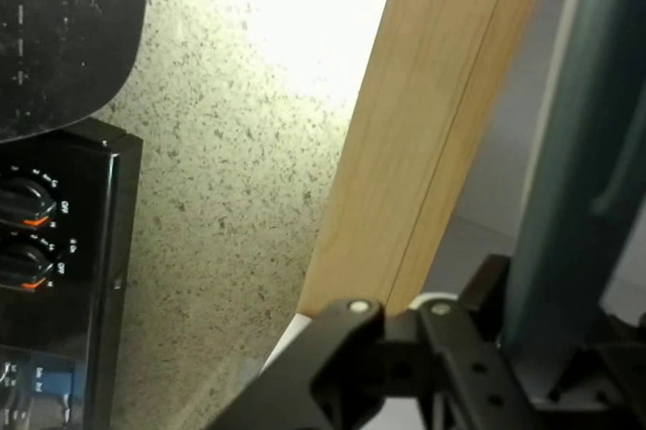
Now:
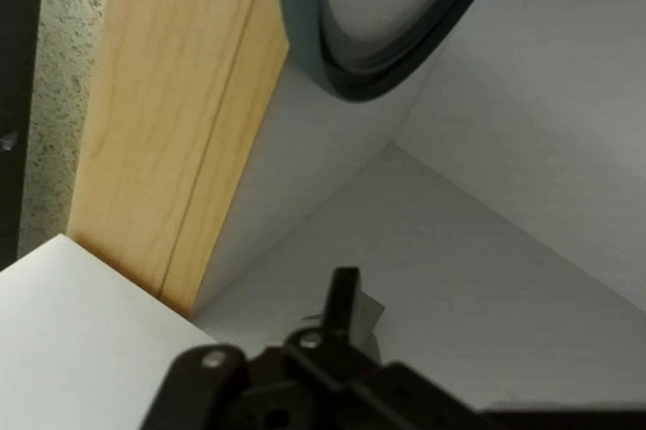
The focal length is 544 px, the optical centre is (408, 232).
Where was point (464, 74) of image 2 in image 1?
[499, 148]
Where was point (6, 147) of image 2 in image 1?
[116, 286]
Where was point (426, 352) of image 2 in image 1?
hidden
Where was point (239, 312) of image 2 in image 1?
hidden
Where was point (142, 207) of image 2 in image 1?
[362, 277]
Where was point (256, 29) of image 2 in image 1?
[451, 144]
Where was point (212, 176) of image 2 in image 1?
[418, 243]
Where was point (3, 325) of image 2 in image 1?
hidden
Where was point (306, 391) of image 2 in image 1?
on the gripper
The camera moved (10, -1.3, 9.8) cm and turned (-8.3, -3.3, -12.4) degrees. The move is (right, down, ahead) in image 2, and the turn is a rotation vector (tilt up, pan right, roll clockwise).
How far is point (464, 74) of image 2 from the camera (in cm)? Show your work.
Same point in image 1: (499, 148)
Lens distortion: small
With the camera's turn undone = (499, 148) rotated by (8.3, 3.3, 12.4) degrees = (560, 90)
Shift in x = 560 - 464 = 96 px
Pixels from centre = 560 - 408 = 152 px
Depth = (focal length * move right - pixels from centre * move ahead) / shift = (544 * 10 - 152 * 9.8) / 96 = (5440 - 1489.6) / 96 = 3950.4 / 96 = 41.1 cm
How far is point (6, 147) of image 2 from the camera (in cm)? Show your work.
Same point in image 1: (116, 286)
Lens distortion: small
With the camera's turn undone = (116, 286) rotated by (8.3, 3.3, 12.4) degrees = (158, 148)
Shift in x = 158 - 6 = 152 px
Pixels from centre = 158 - 408 = -250 px
Depth = (focal length * move right - pixels from centre * move ahead) / shift = (544 * 10 - (-250) * 9.8) / 152 = (5440 - (-2450)) / 152 = 7890 / 152 = 51.9 cm
